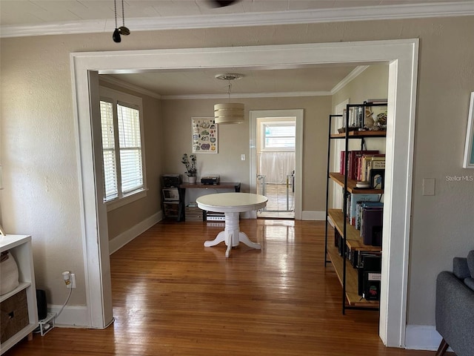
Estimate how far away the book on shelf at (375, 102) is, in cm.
247.1
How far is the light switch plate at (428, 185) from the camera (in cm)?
203.9
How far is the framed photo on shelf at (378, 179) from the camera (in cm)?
230.9
